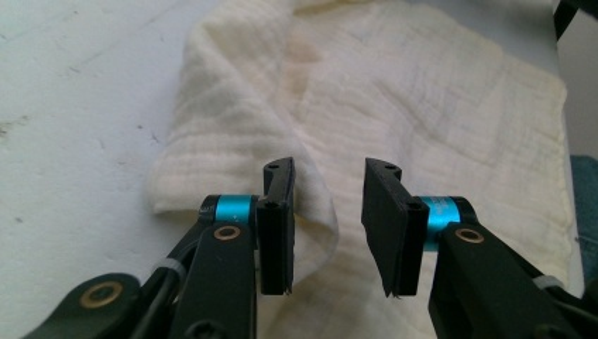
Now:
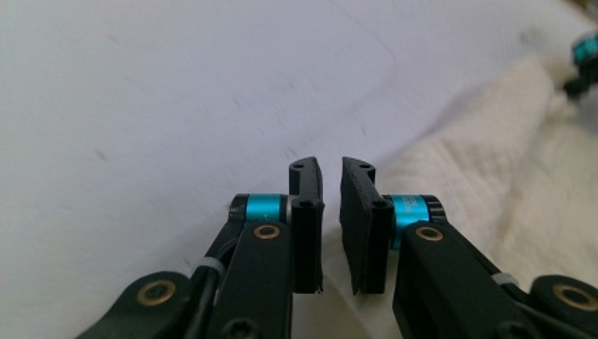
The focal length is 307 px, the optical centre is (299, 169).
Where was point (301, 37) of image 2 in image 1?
out of view
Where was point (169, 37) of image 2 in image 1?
out of view
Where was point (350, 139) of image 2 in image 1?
[149, 57]
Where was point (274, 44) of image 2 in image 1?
out of view
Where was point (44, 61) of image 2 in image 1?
out of view
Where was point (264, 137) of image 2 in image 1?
[46, 70]
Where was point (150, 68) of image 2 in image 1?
out of view
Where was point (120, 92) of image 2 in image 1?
out of view
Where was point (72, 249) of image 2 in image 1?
out of view
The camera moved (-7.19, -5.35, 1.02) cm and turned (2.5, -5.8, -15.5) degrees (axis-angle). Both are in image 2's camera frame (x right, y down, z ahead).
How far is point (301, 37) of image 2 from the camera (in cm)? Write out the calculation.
Same point in image 1: out of view, so can't triangulate
Depth by eye ≈ 19.3 cm
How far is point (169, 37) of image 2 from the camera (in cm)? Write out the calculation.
Same point in image 1: out of view, so can't triangulate
Depth by eye ≈ 16.3 cm
